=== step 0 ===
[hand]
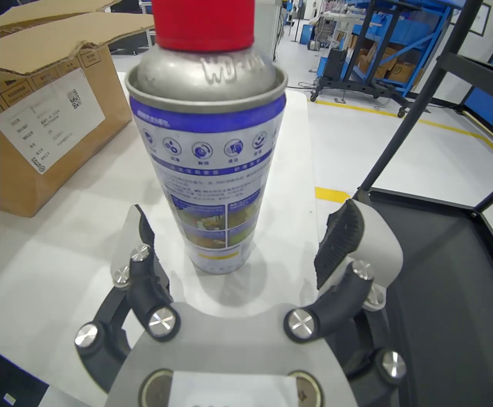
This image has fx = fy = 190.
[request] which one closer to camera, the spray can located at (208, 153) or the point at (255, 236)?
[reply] the spray can located at (208, 153)
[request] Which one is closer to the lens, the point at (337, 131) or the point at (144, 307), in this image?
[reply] the point at (144, 307)
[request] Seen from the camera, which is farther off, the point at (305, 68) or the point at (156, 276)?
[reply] the point at (305, 68)
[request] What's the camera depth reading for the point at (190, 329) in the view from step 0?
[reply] about 55 mm
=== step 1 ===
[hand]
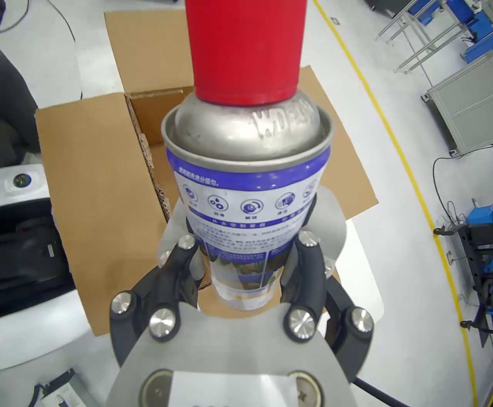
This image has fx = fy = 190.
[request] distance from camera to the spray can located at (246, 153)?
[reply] about 58 mm
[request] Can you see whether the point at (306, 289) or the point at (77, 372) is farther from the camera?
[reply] the point at (77, 372)
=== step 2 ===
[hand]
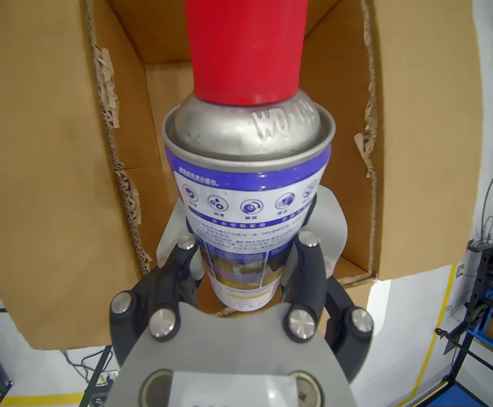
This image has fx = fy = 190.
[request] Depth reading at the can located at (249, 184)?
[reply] about 59 mm
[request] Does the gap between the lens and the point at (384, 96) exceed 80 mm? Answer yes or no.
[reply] yes
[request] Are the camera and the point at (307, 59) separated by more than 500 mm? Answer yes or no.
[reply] no
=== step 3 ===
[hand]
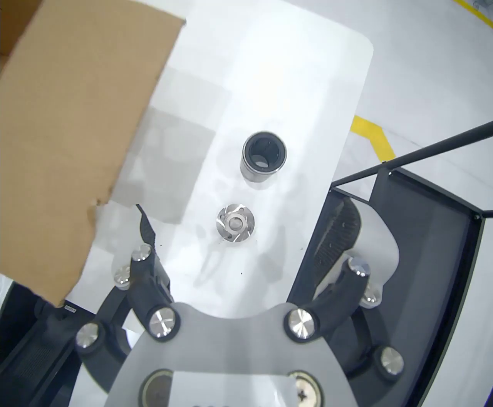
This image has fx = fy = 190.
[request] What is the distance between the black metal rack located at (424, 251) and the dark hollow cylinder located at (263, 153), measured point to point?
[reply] about 602 mm
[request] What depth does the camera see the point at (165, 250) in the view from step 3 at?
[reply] about 271 mm
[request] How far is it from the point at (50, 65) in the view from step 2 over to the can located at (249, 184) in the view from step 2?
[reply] about 157 mm
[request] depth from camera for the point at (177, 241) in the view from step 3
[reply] about 272 mm
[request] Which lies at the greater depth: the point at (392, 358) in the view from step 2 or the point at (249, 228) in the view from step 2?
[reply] the point at (392, 358) in the view from step 2
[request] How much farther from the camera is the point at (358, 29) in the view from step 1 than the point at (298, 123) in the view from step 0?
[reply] 1771 mm
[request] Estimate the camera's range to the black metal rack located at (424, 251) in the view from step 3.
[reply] about 491 mm
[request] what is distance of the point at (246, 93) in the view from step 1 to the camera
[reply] about 55 mm
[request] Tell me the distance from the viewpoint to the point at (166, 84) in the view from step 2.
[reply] about 258 mm
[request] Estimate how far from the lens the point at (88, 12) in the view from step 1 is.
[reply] about 1042 mm
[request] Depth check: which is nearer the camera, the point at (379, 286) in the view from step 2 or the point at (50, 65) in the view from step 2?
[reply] the point at (50, 65) in the view from step 2
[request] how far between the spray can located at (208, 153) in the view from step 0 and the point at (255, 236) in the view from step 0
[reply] about 142 mm
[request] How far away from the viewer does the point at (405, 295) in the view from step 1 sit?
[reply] about 1362 mm
